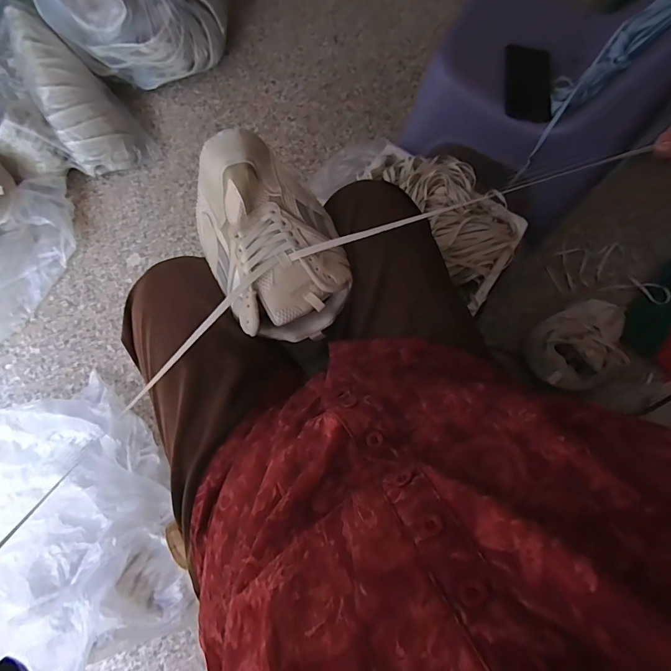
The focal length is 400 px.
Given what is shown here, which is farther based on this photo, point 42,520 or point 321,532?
point 42,520

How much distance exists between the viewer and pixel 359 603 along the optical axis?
0.193 metres

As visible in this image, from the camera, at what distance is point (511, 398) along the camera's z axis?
276mm

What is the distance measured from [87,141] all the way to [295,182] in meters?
0.706

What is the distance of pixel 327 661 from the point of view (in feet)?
0.592

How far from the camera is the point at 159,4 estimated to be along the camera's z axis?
0.866m

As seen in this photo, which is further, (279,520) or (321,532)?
(279,520)

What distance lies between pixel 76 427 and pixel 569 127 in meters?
1.020

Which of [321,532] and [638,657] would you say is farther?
[321,532]

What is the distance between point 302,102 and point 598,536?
1132 mm

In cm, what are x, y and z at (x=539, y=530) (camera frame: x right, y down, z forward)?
(8.9, 8.5, 17.3)

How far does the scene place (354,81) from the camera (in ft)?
3.498

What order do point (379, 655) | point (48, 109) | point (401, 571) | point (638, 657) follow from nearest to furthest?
point (638, 657) → point (379, 655) → point (401, 571) → point (48, 109)

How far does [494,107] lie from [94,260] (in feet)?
2.882

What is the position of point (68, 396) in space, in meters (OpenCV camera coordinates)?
(-0.552, 0.125, 0.823)

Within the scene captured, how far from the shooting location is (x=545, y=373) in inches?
30.91

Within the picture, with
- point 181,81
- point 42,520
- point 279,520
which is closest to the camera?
point 279,520

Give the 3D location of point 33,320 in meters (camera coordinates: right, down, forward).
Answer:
(-0.653, -0.032, 0.860)

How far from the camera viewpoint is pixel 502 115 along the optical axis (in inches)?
26.90

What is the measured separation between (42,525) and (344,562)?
0.610 meters

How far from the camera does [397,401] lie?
11.82 inches

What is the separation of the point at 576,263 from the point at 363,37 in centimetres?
84.6

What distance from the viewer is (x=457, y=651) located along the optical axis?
160 millimetres
